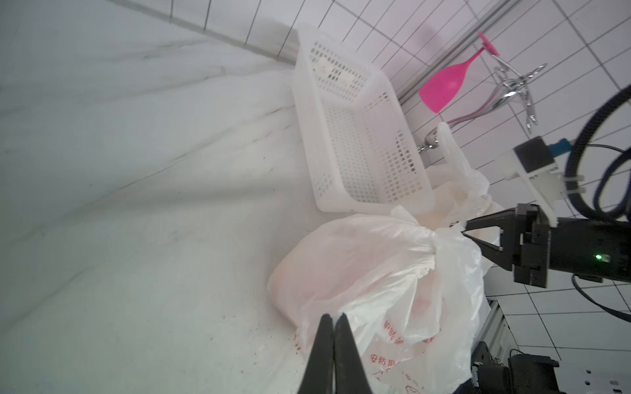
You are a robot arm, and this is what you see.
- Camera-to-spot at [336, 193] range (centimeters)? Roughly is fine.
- 30 cm.
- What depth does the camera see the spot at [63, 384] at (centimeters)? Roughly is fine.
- 17 cm.
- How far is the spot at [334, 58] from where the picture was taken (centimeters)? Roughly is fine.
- 46 cm.
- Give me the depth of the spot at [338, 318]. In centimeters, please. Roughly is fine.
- 9 cm.
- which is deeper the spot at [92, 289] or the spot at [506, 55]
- The spot at [506, 55].
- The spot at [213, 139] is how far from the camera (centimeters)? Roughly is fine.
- 33 cm.
